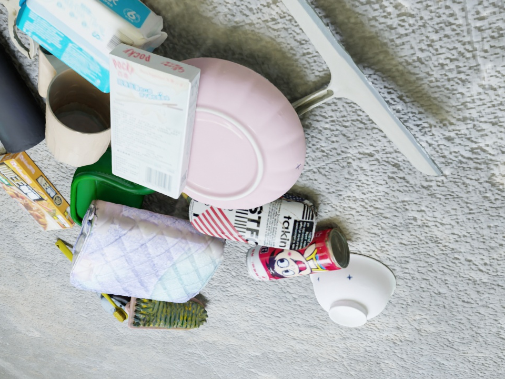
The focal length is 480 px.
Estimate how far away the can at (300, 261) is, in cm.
65.6
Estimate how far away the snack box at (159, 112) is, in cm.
49.4
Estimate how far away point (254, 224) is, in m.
0.595
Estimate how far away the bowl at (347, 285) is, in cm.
67.4
